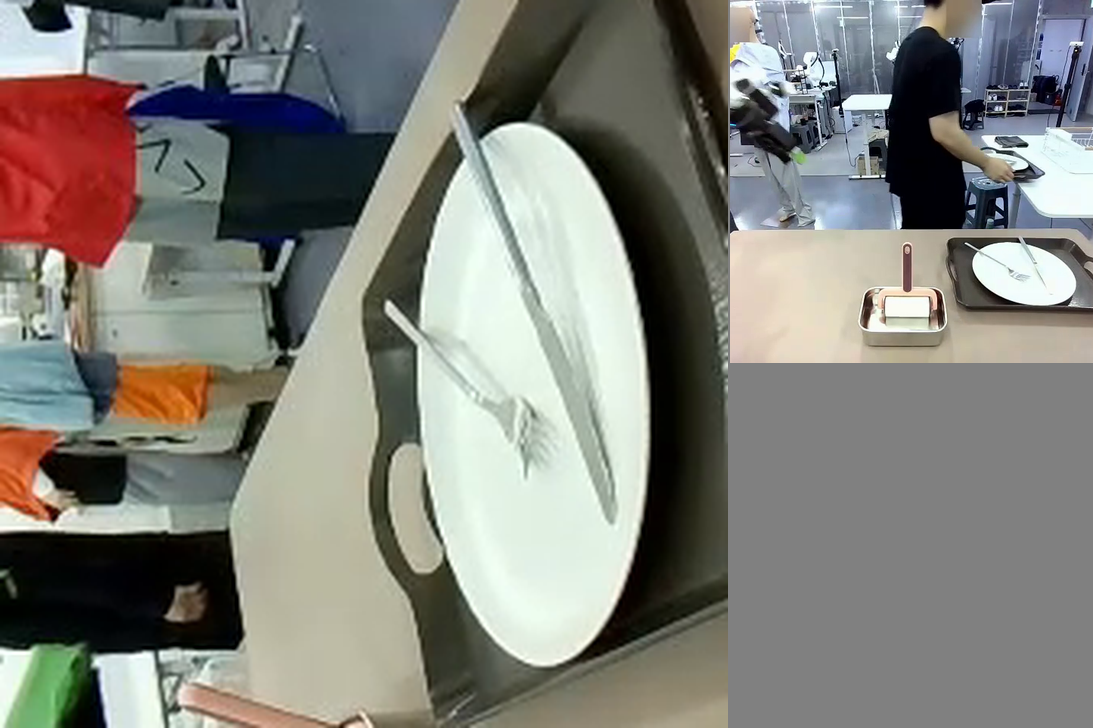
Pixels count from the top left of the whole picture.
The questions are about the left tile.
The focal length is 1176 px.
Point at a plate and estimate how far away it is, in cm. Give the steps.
Pixel: (535, 390)
Endpoints: (504, 127), (562, 661)
Size in the image = √((562 - 504)² + (661 - 127)²) = 537 px
True size ≈ 25.2 cm
Depth = focal length · true size / size in the image = 1176 · 25.2 / 537 = 55.2 cm
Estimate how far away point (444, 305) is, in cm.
65.1
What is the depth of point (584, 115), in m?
0.519
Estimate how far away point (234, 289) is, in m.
4.927
